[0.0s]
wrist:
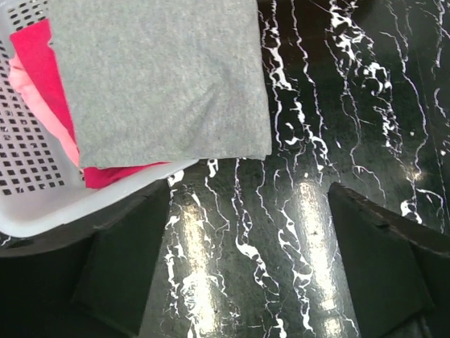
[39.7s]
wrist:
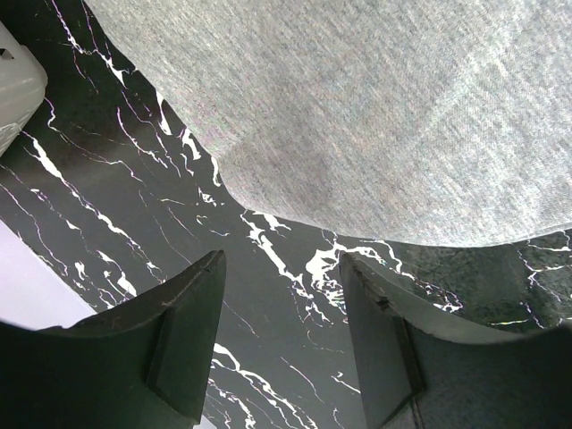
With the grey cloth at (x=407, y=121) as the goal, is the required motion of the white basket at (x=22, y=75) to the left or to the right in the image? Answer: Right.
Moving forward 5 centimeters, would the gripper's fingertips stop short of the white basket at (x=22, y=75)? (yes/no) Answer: Yes.
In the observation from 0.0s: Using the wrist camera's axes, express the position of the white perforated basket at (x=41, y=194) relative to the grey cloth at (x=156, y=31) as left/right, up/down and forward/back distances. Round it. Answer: Left 15 centimeters; down 15 centimeters; forward 8 centimeters.
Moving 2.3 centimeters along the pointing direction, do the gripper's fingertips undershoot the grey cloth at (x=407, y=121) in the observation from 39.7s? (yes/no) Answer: Yes.
